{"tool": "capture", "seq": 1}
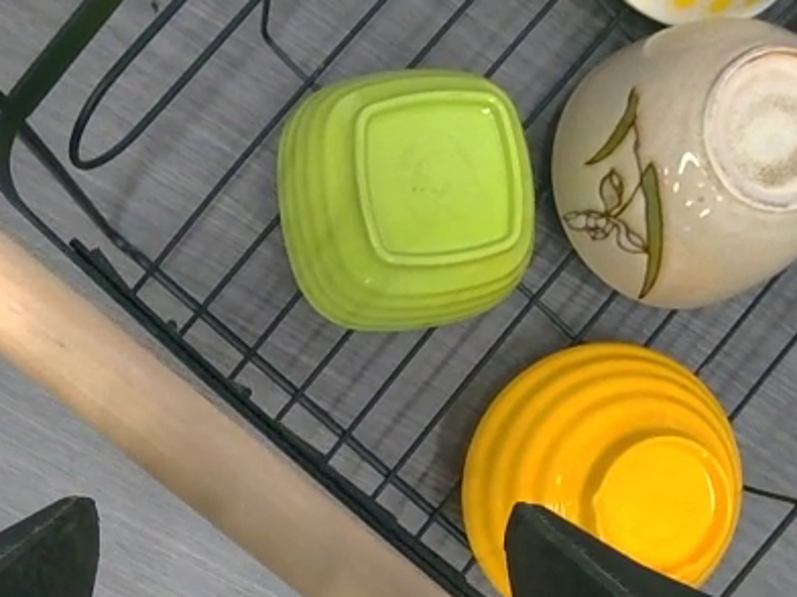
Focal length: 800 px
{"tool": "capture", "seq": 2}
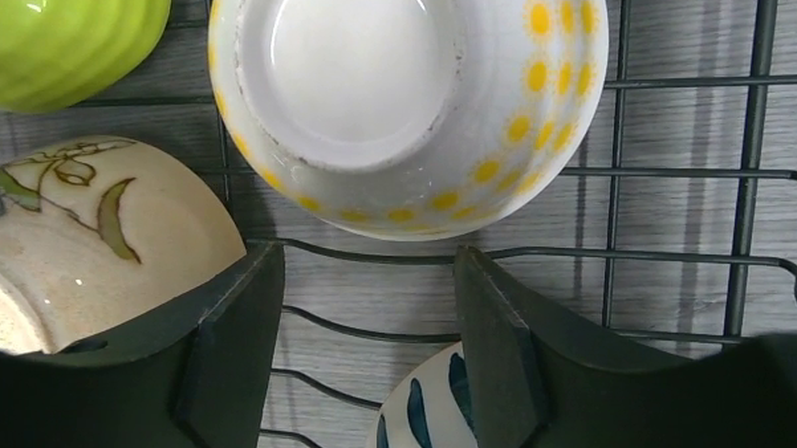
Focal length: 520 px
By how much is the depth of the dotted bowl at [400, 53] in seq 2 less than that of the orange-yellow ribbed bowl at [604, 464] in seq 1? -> 7.4in
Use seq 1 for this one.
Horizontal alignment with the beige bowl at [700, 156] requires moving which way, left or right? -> Right
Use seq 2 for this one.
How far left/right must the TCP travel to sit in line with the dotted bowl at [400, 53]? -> 0.3in right
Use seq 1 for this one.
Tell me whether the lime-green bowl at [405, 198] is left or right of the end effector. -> Right
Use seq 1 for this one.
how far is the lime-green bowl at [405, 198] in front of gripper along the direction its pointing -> About 6.2in
